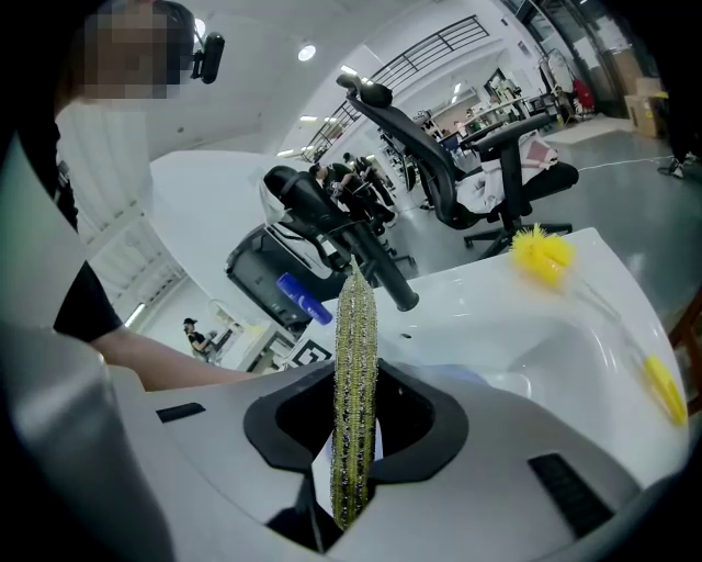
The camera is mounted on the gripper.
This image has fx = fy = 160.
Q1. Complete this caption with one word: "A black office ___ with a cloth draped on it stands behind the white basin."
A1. chair

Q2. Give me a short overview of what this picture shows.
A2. A wide fisheye view looks out over a grey gripper holding a striped, glittery scrubbing pad above a glossy white basin. A brush with yellow bristles rests on the basin, and a black office chair stands behind it. Further back is a large, bright workspace with several people and an upper level with a railing.

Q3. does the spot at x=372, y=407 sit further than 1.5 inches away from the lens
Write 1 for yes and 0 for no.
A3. 1

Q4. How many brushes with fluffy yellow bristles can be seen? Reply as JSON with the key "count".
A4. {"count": 1}

